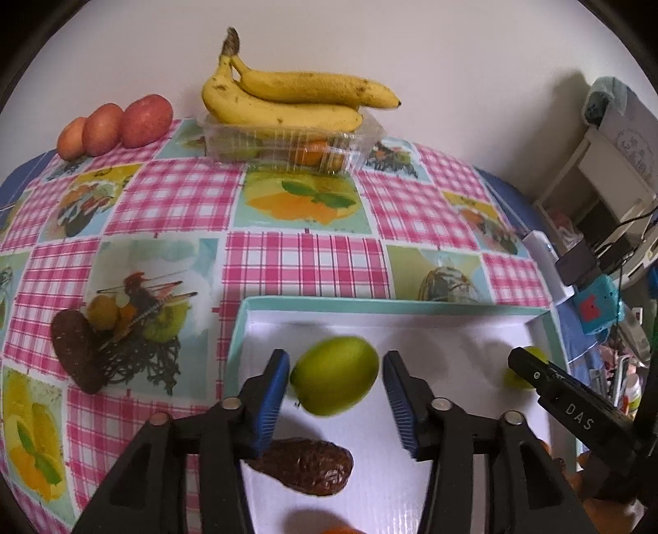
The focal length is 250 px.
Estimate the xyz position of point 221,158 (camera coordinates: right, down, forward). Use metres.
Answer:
(-0.116, -0.135, 0.217)

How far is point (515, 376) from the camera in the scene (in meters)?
0.161

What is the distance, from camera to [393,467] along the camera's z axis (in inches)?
4.94

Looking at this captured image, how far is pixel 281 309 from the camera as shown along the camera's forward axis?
0.472ft

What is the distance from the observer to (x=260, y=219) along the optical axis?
0.192 meters

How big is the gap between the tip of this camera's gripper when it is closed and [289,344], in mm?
34

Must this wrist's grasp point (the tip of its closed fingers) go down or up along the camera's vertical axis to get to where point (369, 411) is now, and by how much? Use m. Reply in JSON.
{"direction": "down", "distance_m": 0.041}

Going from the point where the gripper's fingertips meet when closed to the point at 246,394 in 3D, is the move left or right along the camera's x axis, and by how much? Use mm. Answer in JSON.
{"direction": "left", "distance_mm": 31}

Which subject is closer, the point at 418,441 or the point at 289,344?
the point at 418,441

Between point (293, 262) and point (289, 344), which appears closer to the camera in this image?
point (289, 344)

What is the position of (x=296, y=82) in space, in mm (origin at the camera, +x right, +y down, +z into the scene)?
(-37, -211, 192)

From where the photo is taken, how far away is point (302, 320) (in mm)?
155

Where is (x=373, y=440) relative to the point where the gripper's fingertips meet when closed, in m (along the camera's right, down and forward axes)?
(0.025, 0.058, 0.002)

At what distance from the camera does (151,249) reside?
15.7cm

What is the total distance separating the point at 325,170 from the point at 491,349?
0.241 meters

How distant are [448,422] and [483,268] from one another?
215mm

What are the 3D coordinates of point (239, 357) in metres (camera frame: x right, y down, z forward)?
(-0.049, 0.036, 0.123)

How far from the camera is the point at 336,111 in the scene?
21.0cm

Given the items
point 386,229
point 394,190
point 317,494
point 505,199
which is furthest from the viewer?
point 505,199

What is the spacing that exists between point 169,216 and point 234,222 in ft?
0.201

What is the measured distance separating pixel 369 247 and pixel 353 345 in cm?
10.5

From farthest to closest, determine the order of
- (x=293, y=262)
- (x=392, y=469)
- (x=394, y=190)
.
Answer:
(x=394, y=190), (x=293, y=262), (x=392, y=469)

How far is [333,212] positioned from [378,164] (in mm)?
140

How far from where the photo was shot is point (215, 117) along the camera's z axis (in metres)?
0.175

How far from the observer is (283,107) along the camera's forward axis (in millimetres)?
190

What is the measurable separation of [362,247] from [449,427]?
0.517 feet

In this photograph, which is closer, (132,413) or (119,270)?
(132,413)
